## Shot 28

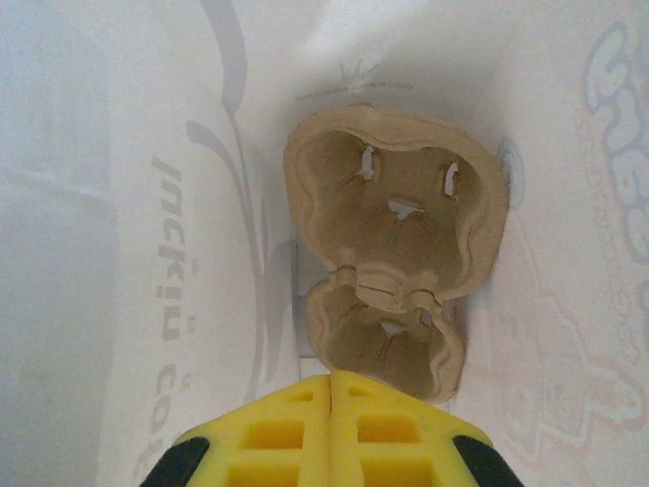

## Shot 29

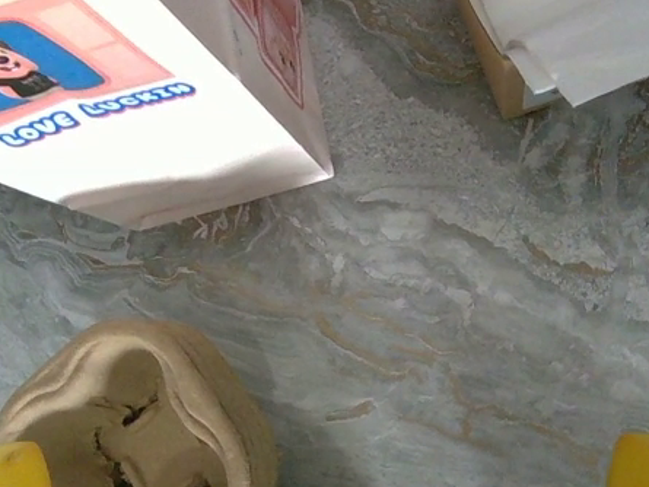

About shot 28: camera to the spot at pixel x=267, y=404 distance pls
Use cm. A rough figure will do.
7 cm
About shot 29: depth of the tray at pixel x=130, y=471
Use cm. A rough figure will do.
26 cm
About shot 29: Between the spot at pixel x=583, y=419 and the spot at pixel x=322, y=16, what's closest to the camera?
the spot at pixel x=583, y=419
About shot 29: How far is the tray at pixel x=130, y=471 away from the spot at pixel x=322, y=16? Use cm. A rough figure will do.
25 cm
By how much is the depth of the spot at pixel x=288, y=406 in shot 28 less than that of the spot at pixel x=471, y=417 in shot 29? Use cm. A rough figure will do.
18 cm
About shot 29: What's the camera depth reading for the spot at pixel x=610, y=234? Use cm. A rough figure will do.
25 cm
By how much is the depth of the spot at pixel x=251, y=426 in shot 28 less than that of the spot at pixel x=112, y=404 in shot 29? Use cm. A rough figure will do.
18 cm
